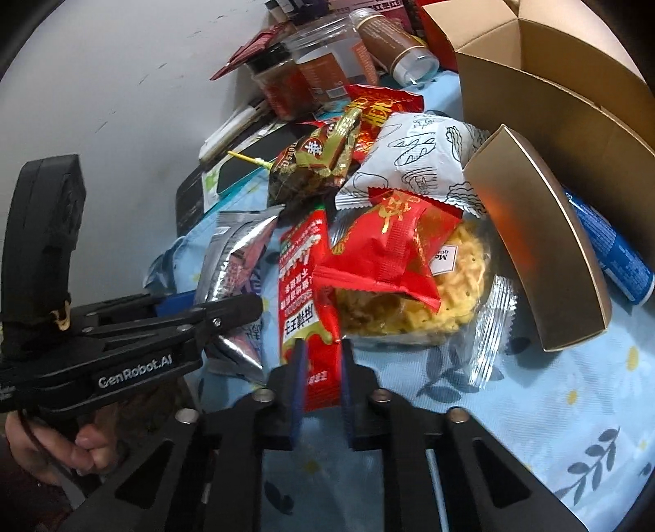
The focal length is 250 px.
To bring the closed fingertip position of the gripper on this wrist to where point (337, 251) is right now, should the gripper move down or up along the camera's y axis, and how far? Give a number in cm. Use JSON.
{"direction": "up", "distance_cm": 4.8}

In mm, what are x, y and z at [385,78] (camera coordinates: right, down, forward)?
(75, -237, 220)

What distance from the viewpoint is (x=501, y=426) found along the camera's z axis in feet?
0.293

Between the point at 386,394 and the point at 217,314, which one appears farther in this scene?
the point at 217,314

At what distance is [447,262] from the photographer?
0.110 m

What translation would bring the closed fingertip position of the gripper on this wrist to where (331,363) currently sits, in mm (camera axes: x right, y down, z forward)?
(3, -1, -25)

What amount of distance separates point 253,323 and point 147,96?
1.297 ft

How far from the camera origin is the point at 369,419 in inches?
2.75

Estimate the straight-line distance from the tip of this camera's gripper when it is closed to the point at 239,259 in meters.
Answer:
0.073

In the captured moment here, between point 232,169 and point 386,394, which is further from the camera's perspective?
point 232,169

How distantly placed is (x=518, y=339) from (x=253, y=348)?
15.7 cm

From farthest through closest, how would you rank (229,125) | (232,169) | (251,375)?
(229,125), (232,169), (251,375)

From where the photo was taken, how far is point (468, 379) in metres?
0.109

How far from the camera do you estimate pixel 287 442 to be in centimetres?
6.5

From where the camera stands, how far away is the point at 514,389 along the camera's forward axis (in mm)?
94

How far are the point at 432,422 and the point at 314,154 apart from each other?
15.8 centimetres

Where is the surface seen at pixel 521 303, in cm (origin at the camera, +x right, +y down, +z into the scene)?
(11.2, 1.3, 10.9)

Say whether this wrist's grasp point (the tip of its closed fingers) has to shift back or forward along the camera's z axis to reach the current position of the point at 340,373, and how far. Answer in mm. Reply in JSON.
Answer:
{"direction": "back", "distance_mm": 30}

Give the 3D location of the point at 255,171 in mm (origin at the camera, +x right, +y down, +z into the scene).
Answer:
(-73, -119, 253)

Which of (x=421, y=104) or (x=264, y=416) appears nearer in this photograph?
(x=264, y=416)

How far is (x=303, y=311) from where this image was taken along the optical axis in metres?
0.128

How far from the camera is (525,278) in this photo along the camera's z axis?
8.5 centimetres

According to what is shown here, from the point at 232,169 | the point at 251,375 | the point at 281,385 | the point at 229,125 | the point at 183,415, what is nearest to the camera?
the point at 183,415

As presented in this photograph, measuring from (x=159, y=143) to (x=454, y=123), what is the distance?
42.4 cm

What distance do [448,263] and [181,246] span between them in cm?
26.4

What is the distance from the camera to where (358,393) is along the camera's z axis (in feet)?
0.266

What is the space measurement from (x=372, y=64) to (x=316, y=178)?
198mm
